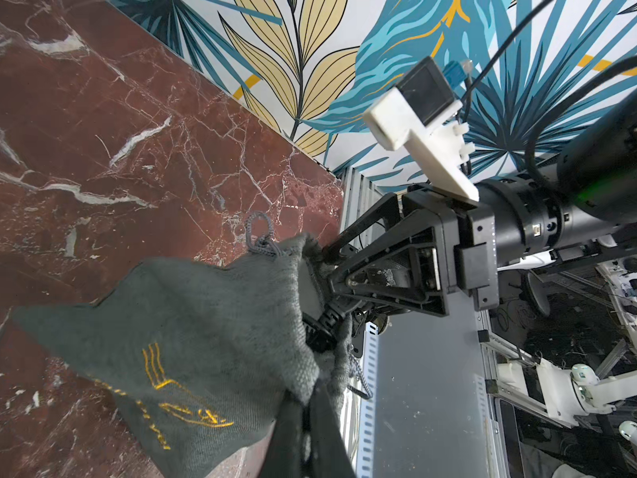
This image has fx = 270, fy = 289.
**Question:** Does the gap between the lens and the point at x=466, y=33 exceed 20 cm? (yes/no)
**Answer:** Yes

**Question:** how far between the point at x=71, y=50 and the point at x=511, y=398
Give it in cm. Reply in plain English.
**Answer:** About 110.5 cm, straight-line.

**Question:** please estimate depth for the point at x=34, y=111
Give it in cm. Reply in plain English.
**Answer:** It's about 30.7 cm away.

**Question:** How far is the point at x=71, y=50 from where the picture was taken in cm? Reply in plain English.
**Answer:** Maybe 35.6 cm.

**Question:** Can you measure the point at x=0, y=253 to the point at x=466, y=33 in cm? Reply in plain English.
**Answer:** I'd say 66.2 cm.

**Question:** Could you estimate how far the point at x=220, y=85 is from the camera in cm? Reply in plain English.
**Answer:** Looks like 56.7 cm.

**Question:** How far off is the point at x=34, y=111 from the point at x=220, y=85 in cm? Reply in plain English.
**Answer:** The distance is about 33.6 cm.

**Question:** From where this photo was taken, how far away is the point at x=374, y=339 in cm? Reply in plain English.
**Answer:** It's about 52.4 cm away.

